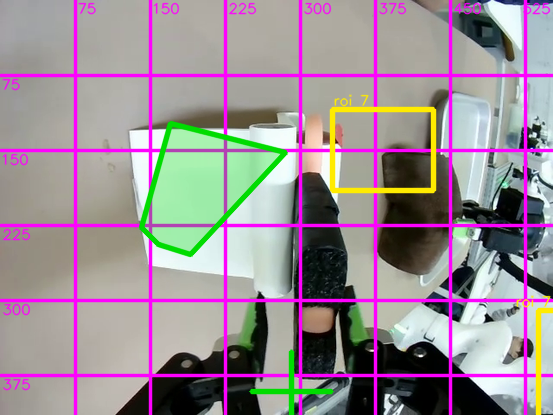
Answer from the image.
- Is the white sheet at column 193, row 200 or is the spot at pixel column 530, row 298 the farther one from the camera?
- the spot at pixel column 530, row 298
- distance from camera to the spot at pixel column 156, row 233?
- 213 mm
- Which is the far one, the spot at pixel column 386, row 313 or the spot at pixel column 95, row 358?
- the spot at pixel column 386, row 313
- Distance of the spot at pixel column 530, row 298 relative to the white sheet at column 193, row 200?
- 3890 mm
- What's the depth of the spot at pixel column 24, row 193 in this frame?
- 155 mm
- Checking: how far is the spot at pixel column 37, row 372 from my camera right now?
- 183 mm
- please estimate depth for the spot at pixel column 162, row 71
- 190 mm
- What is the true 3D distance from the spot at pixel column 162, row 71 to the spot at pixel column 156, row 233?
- 114 mm
